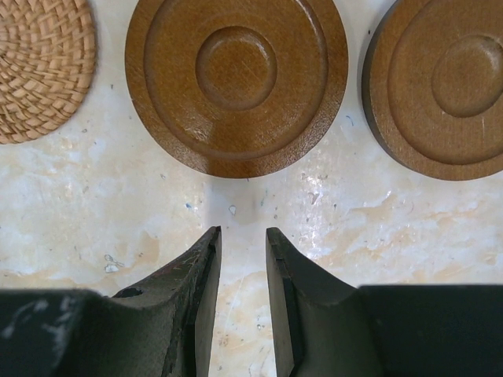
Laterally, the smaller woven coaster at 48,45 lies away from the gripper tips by 9.7 centimetres left.
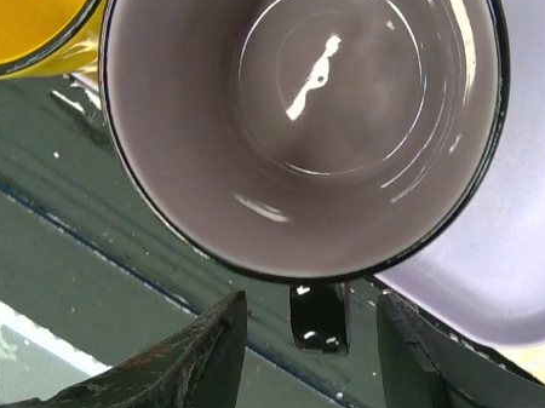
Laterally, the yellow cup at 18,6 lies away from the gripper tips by 9.9 centimetres left.
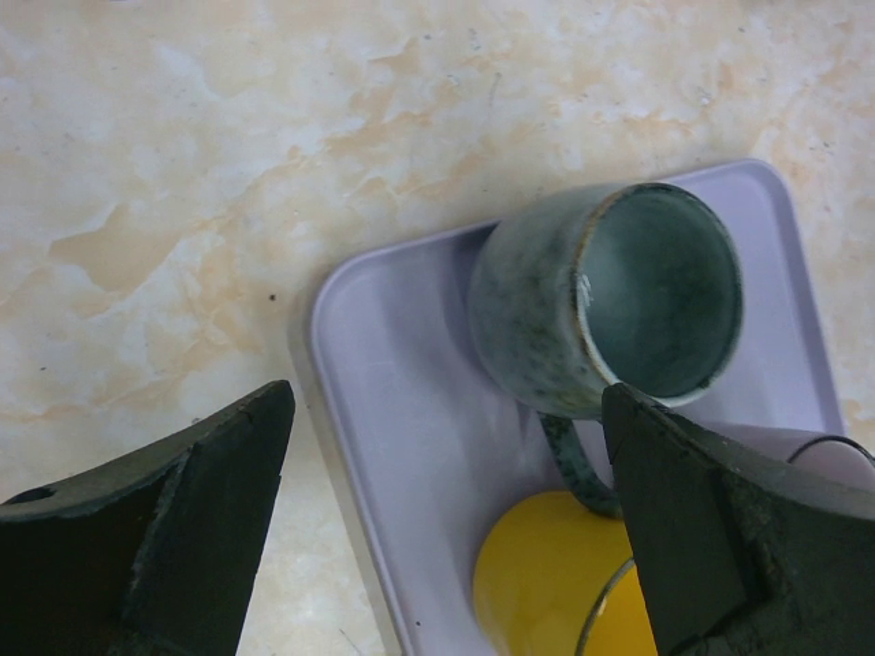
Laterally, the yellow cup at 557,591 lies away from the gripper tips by 4.0 centimetres right.
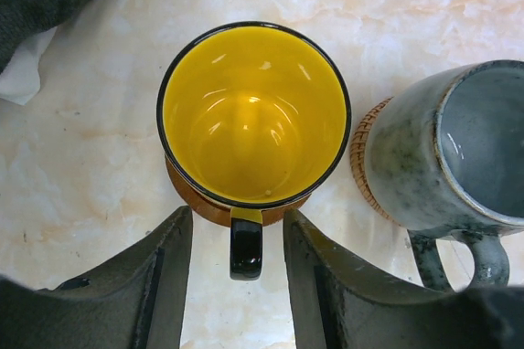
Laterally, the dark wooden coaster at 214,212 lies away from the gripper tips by 1.6 centimetres left.
